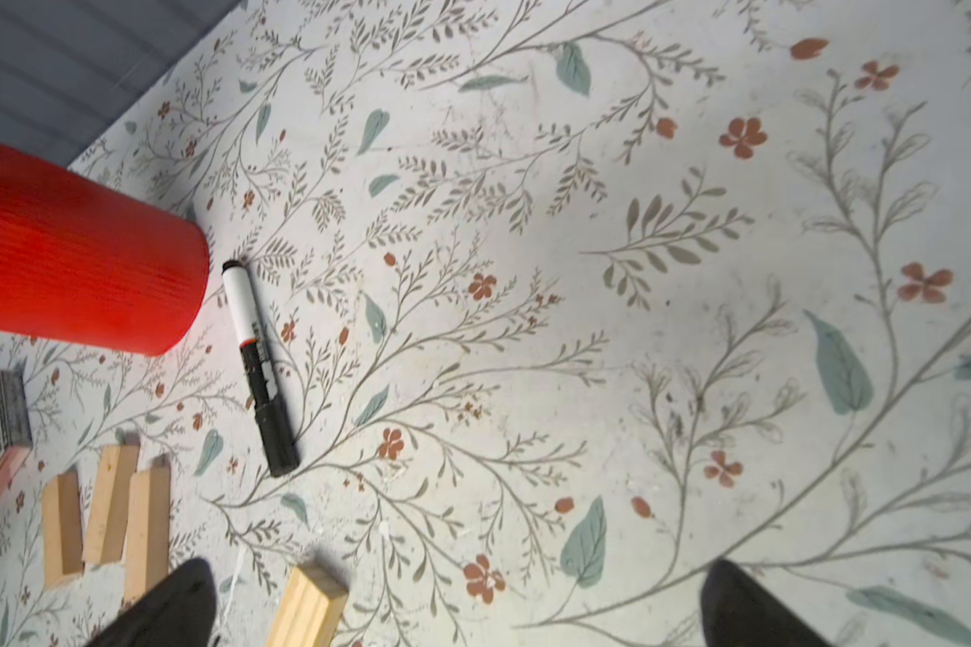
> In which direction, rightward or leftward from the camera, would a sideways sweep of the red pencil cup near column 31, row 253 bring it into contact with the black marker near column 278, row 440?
rightward
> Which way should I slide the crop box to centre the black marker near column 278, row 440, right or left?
left
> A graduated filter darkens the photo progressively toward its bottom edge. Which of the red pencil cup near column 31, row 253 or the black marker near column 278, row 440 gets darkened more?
the black marker
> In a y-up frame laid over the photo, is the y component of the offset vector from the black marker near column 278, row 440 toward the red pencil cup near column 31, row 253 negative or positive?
positive
